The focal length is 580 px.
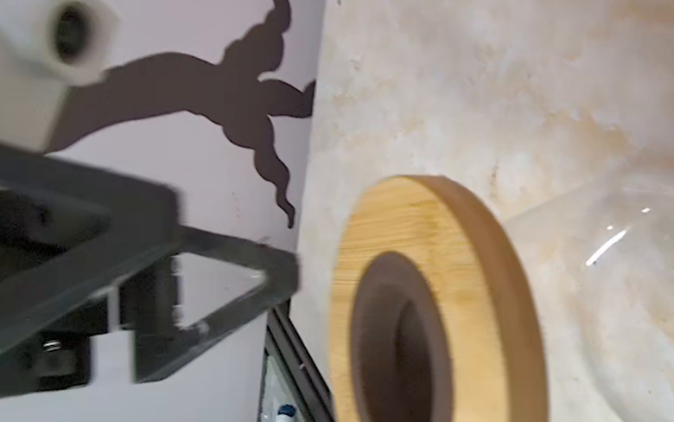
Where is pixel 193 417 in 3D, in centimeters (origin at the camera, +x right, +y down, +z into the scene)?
(-15.9, 23.0, 73.9)

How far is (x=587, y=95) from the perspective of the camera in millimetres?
247

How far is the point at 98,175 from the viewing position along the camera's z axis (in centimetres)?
16.7

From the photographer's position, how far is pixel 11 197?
7.13 inches

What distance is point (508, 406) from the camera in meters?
0.11

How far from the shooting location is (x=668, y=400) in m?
0.20

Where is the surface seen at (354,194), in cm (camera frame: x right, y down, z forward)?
(1.9, -1.2, 48.6)

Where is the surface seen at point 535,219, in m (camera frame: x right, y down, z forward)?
(0.101, 0.004, 0.280)

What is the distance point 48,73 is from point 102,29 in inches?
0.96

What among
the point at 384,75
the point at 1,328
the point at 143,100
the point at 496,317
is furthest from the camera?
the point at 143,100

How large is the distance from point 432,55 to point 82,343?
24.2cm

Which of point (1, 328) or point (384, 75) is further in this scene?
point (384, 75)

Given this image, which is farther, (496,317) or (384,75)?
(384,75)

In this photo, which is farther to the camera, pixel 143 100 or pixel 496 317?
pixel 143 100

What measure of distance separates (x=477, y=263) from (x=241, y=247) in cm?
15.2

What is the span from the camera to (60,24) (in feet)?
0.80

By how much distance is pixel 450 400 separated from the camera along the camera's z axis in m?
0.13

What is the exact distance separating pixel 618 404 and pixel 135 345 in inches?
8.07

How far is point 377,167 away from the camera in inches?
17.62

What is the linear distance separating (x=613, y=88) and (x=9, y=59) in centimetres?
22.6

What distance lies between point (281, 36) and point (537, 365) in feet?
1.77

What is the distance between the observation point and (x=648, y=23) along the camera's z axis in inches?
8.47

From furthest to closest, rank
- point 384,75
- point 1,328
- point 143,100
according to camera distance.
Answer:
point 143,100 → point 384,75 → point 1,328
